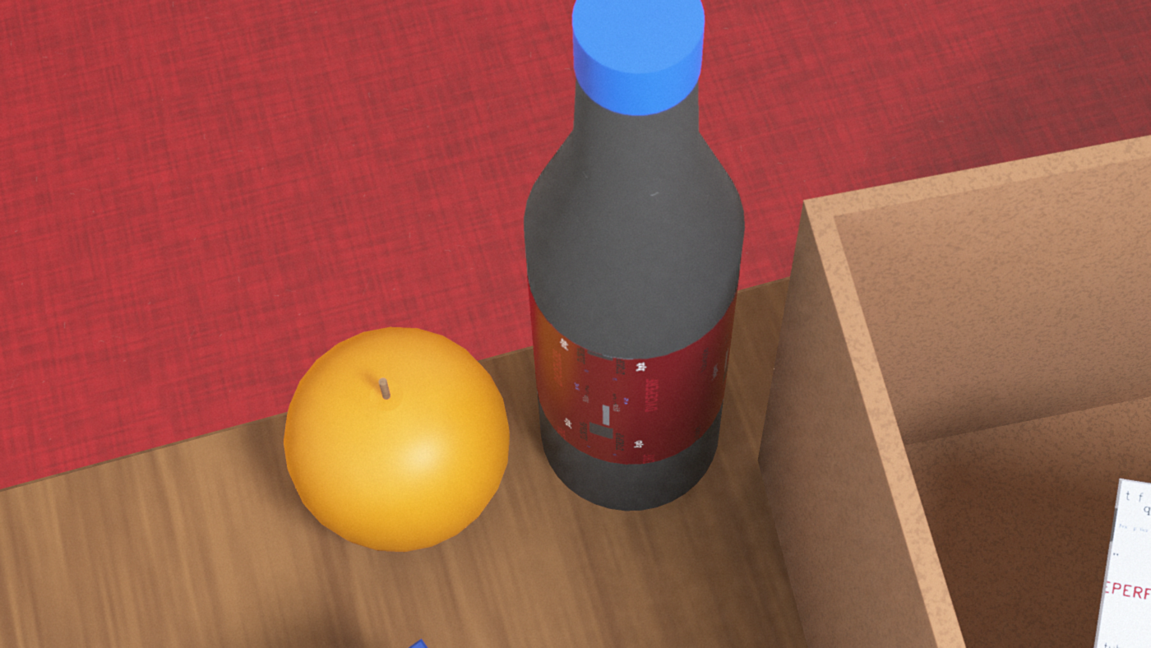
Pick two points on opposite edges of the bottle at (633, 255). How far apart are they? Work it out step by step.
True span ≈ 5.8 cm
Opposite edges: (525, 255), (741, 255)
Span in pixels = 741 - 525 = 216 px
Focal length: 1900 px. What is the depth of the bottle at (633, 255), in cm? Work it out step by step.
Depth = focal length × true span / span in pixels = 1900 × 5.8 / 216 = 51.0 cm
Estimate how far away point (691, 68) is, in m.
0.434
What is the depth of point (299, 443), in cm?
58.0
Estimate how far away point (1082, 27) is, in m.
1.747
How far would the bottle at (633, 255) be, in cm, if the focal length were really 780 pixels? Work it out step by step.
Depth = focal length × true span / span in pixels = 780 × 5.8 / 216 = 20.9 cm
